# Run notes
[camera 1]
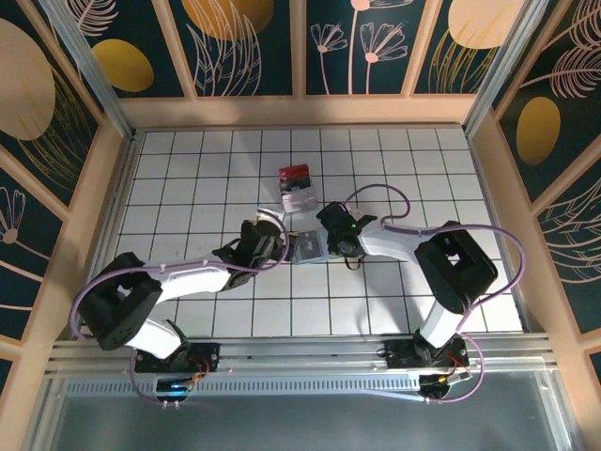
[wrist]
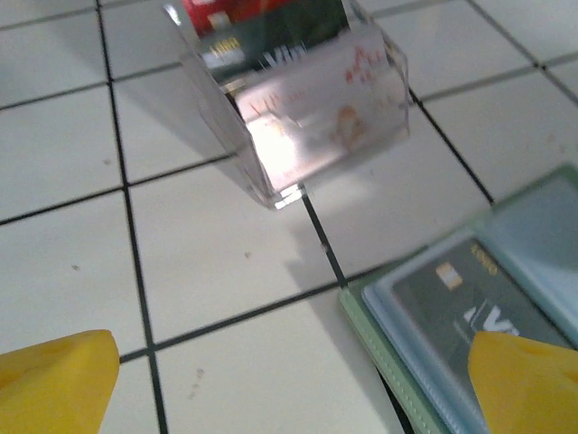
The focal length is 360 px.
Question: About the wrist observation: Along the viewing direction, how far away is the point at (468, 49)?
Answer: 26.9 cm

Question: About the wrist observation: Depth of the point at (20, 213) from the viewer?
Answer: 21.0 cm

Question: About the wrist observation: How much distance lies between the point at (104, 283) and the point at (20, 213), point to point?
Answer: 7.6 cm

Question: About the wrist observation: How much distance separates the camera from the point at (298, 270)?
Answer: 18.8 cm

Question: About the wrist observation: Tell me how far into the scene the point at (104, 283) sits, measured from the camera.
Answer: 18.8 cm

